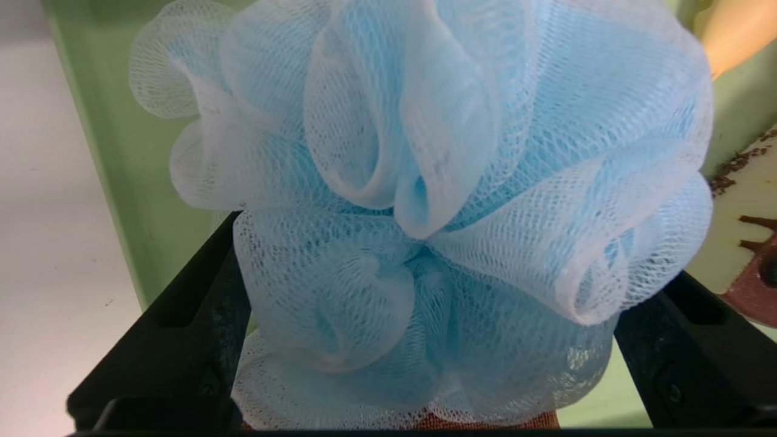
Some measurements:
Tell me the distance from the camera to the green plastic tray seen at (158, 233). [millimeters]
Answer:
162
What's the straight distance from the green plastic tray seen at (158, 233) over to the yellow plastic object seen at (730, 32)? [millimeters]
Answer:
246
